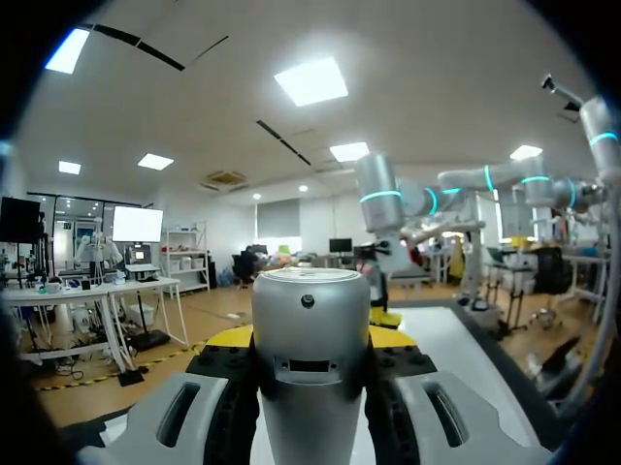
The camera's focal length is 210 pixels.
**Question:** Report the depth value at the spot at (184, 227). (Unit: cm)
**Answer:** 435.5 cm

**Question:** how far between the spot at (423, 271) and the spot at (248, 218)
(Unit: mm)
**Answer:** 5667 mm

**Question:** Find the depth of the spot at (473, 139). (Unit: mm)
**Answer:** 2326 mm

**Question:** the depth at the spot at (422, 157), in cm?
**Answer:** 335.4 cm

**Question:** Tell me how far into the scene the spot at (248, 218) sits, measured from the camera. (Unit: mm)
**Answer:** 6363 mm

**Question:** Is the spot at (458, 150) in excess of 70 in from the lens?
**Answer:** yep

